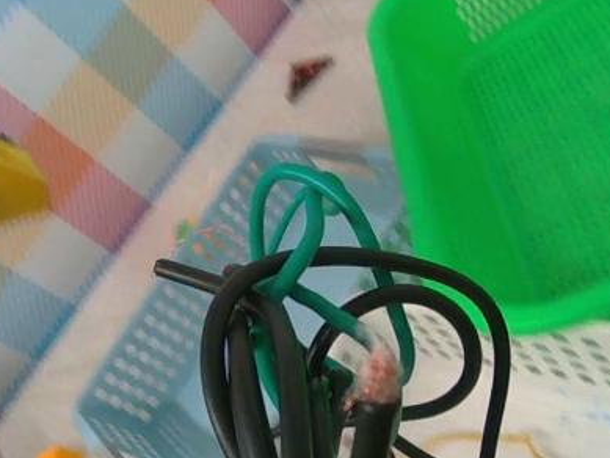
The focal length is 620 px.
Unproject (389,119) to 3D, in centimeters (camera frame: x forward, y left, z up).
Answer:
(43.3, -5.8, 7.4)

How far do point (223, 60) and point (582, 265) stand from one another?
0.63 metres

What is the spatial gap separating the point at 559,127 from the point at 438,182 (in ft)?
0.43

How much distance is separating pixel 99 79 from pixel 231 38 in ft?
0.65

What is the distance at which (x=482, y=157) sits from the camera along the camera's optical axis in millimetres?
486

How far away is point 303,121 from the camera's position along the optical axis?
692 mm

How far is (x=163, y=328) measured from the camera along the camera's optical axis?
0.53 m

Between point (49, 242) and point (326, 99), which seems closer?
point (326, 99)

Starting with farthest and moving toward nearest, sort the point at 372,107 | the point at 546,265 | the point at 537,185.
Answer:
the point at 372,107 → the point at 537,185 → the point at 546,265

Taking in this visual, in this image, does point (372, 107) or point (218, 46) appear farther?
point (218, 46)

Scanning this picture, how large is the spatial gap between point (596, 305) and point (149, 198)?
27.02 inches

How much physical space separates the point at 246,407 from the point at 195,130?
0.83m

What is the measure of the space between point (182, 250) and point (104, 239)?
1.108 ft

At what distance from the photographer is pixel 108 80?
79.3 centimetres

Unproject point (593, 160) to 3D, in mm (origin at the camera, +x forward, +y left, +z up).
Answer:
(429, -198, 46)

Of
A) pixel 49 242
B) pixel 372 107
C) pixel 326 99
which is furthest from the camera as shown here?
pixel 49 242

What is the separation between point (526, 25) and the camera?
1.785 ft

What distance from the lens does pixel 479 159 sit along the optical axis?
0.48 meters

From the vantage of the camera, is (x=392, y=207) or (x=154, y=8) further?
(x=154, y=8)

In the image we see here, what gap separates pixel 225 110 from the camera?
2.696ft

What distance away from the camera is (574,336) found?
0.29 meters

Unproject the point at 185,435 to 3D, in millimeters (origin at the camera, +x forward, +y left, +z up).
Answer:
(515, 102, -177)

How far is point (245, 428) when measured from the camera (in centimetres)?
7.4
